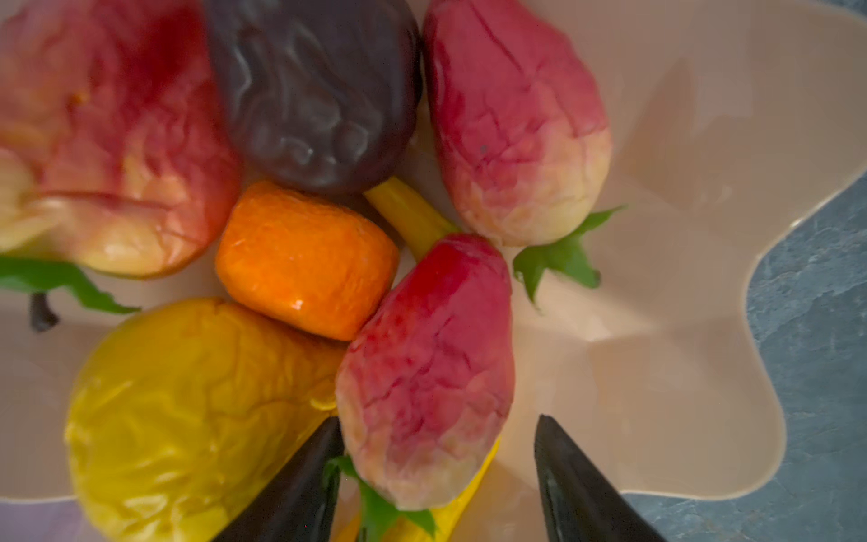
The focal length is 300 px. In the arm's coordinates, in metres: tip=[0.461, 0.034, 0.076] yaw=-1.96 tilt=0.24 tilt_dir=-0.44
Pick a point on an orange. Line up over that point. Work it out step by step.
Orange: at (305, 258)
Spot straight below the gripper: (434, 434)
Error right in the picture ≈ -0.037 m
Error up in the picture ≈ 0.052 m
Picture right, in the arm's axes = (cos(yaw), sin(yaw)) = (cos(-1.96), sin(-1.96)) = (-0.379, -0.925)
Picture up, in the arm's axes = (-sin(yaw), cos(yaw)) = (0.925, -0.379)
Move = error right × picture right + error up × picture up = -0.037 × (-0.379, -0.925) + 0.052 × (0.925, -0.379) = (0.062, 0.015) m
New position = tip + move = (0.461, 0.034) + (0.062, 0.015) = (0.523, 0.049) m
Distance to move = √(0.062² + 0.015²) = 0.064 m
Lined up already (within 0.02 m)? 0.064 ≥ 0.02, so no
